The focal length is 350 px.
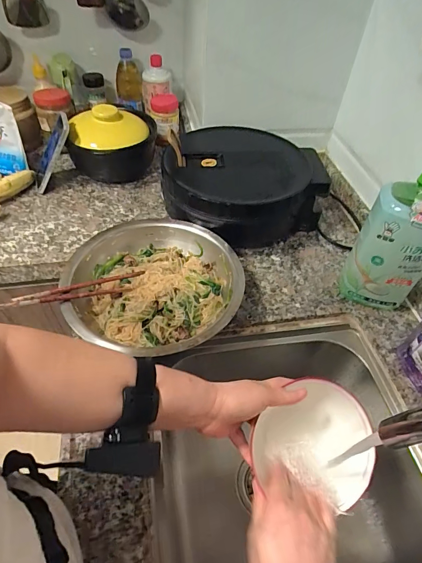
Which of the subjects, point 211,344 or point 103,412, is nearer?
point 103,412

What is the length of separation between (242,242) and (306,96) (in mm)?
904

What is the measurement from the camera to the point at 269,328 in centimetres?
60.1

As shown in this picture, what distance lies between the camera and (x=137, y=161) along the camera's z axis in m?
0.797

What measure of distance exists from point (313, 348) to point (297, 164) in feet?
1.216

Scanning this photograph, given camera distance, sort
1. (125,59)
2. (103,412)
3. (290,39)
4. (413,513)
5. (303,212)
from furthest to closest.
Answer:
(290,39)
(125,59)
(303,212)
(413,513)
(103,412)

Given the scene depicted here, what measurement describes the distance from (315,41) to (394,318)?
0.930 metres

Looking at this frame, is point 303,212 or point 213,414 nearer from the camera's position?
point 213,414

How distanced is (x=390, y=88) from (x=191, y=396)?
2.606ft

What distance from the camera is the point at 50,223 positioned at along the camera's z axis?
728 millimetres

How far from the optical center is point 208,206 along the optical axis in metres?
0.604

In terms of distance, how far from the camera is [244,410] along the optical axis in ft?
1.244

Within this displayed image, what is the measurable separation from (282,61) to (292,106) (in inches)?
8.78

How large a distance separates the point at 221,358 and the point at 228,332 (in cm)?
4.8

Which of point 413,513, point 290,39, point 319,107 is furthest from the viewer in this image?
point 319,107

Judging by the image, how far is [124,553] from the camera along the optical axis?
14.71 inches

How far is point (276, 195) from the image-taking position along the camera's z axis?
0.608m

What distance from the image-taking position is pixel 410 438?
0.267 metres

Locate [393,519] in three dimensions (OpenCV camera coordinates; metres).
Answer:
(0.284, 0.369, 0.538)

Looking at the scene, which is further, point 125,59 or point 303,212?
point 125,59

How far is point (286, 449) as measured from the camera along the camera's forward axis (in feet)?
1.487

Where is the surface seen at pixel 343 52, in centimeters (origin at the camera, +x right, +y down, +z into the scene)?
(43.5, -75.2, 114.0)

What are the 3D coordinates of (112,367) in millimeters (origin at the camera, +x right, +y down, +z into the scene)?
(-90, 79, 316)
